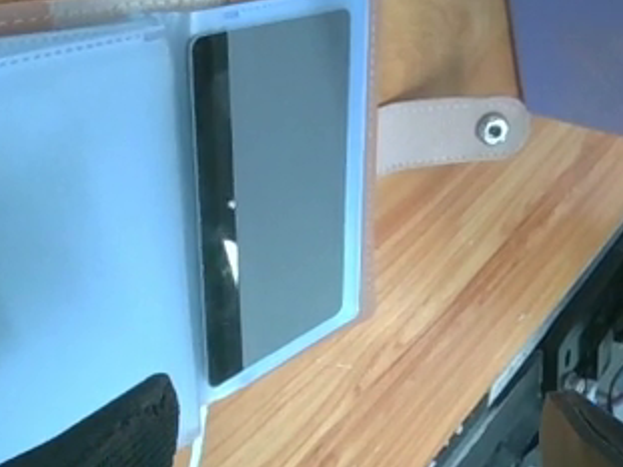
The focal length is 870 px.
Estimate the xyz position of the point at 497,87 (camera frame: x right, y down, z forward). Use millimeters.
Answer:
(68, -52, 312)

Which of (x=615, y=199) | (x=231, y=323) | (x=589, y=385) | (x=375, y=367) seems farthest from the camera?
(x=589, y=385)

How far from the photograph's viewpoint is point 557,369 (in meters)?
0.425

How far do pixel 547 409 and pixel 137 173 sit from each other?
0.296ft

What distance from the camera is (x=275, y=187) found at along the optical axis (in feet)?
0.699

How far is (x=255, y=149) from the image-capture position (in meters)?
0.204

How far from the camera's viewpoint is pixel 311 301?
0.782 feet

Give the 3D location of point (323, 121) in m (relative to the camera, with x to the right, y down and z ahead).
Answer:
(0.003, -0.028, 0.222)

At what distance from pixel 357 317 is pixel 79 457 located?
173 millimetres

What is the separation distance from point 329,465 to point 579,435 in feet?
0.589

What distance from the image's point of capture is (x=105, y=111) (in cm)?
16.3

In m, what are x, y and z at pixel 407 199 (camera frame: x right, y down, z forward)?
(0.032, -0.011, 0.283)

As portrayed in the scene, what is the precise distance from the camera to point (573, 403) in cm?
12.8

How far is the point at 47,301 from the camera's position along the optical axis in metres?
0.165

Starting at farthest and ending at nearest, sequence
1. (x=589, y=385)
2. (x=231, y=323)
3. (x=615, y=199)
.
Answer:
1. (x=589, y=385)
2. (x=615, y=199)
3. (x=231, y=323)

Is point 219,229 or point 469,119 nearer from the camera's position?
point 219,229

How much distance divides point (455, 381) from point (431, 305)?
52mm

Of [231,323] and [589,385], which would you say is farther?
[589,385]

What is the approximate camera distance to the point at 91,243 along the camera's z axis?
0.556 ft

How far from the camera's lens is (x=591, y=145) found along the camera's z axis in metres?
0.402

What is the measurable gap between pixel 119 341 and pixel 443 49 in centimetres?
14.9

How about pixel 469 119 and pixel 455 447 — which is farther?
pixel 455 447

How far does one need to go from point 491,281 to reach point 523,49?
0.097 metres
